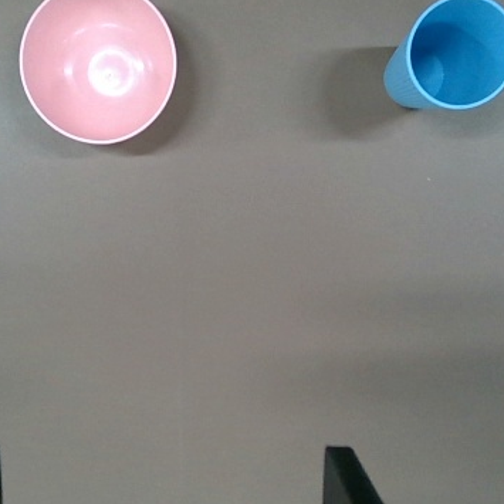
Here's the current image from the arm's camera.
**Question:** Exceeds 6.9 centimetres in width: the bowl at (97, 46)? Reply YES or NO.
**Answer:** YES

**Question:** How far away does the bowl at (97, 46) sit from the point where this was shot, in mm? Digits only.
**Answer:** 503

